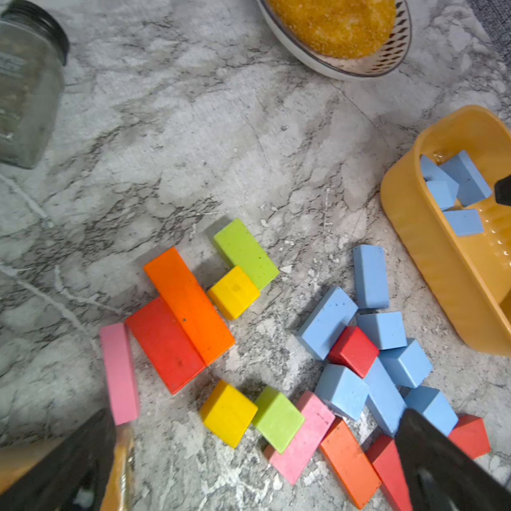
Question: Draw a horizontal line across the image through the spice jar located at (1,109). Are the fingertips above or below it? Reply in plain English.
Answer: In the image, the fingertips are below the spice jar located at (1,109).

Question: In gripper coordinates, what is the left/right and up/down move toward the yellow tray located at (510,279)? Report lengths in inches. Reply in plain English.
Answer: Aligning the claw with the yellow tray located at (510,279) in gripper coordinates takes 13 inches right and 4 inches down.

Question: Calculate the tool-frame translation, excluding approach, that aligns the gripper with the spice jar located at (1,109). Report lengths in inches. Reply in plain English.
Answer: To center the spice jar located at (1,109) on the tool axis, the gripper moves 6 inches left and 3 inches up.

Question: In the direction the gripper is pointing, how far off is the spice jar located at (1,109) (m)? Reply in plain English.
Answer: For the fingertips to be even with the spice jar located at (1,109), the arm must advance 0.14 metres.

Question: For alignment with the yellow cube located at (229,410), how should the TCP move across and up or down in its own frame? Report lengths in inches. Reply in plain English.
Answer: Aligning the claw with the yellow cube located at (229,410) in the gripper's own frame takes 1 inch left and 4 inches down.

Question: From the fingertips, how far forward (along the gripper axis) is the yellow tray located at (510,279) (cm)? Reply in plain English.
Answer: Along the tool axis, the yellow tray located at (510,279) sits beyond the tool tip by 24 centimetres.

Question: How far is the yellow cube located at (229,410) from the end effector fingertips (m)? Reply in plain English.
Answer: Right now, the yellow cube located at (229,410) is 0.11 metres from the gripper tips.

